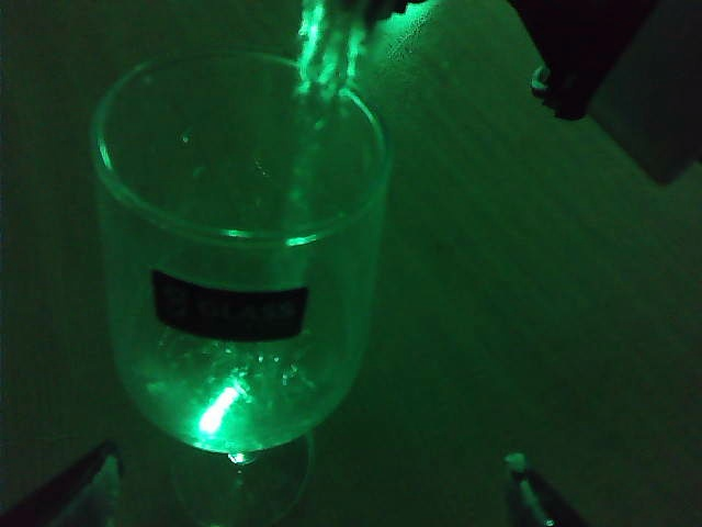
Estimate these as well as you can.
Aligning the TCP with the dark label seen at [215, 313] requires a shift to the left.
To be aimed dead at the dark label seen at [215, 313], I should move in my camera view up.
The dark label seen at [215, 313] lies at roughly 9.2 cm from the camera.
